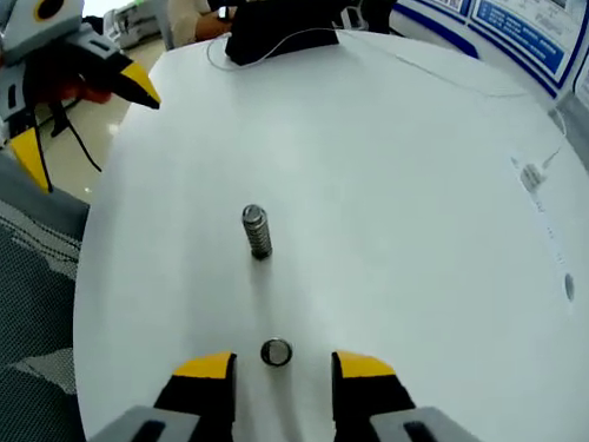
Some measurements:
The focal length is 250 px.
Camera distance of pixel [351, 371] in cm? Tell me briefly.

Estimated at 8.3 centimetres.

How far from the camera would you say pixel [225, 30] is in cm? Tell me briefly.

About 69.2 centimetres from the camera.

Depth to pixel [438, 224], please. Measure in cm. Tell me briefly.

Around 21.0 centimetres.

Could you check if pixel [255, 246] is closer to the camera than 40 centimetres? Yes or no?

Yes

